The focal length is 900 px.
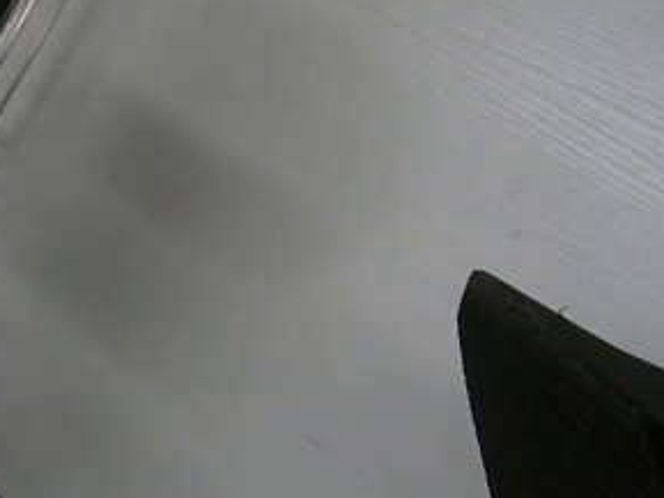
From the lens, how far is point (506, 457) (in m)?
0.130

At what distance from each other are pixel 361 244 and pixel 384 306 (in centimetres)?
3.8

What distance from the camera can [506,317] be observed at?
13.0cm

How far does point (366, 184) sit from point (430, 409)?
0.131 m

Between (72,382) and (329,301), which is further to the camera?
(72,382)

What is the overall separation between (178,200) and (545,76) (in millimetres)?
230

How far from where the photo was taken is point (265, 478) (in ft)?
1.708

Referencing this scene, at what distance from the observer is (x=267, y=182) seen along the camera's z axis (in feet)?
1.789

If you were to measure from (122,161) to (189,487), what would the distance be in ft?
0.684

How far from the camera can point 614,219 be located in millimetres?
486

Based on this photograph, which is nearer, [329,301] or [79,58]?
[329,301]

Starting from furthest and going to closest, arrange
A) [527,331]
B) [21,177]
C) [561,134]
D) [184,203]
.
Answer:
[21,177], [184,203], [561,134], [527,331]

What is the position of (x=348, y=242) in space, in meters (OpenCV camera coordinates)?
(0.008, -0.005, 0.526)

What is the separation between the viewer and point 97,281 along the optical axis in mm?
570

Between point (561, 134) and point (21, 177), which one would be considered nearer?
point (561, 134)

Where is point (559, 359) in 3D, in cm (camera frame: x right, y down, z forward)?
(2.6, 1.3, 10.9)

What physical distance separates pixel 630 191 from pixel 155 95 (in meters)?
0.293

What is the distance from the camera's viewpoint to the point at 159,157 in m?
0.569

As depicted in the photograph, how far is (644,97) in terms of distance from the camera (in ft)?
1.606

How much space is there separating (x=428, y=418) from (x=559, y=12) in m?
0.235

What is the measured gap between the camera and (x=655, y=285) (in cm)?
47.6

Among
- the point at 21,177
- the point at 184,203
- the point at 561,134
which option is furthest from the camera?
the point at 21,177

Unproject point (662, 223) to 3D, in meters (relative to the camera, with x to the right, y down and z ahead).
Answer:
(0.167, -0.014, 0.479)
